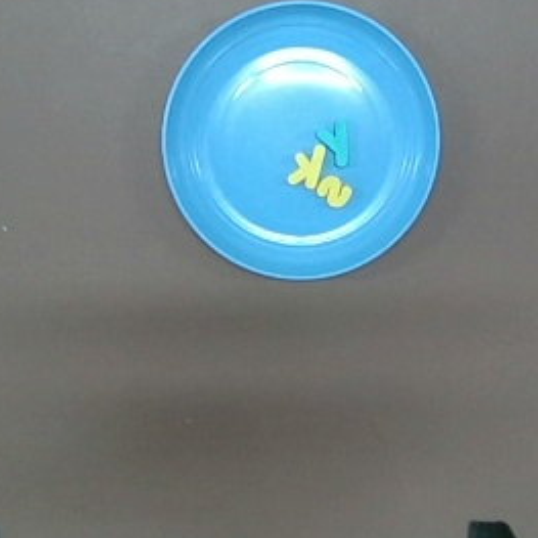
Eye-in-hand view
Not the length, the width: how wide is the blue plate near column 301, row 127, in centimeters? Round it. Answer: 20
